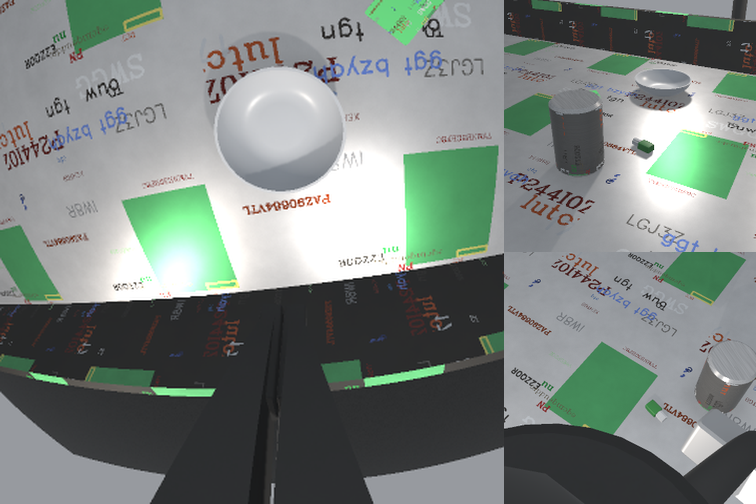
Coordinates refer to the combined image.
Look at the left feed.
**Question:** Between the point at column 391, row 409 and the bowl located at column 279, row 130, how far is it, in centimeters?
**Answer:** 255.6 cm

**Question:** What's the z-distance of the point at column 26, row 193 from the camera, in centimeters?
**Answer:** 43.4 cm

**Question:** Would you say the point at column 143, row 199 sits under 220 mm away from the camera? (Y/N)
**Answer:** N

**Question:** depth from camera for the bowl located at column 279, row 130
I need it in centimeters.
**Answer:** 33.0 cm

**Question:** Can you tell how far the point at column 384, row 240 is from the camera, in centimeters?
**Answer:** 39.0 cm

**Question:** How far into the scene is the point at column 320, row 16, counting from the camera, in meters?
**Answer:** 0.260 m

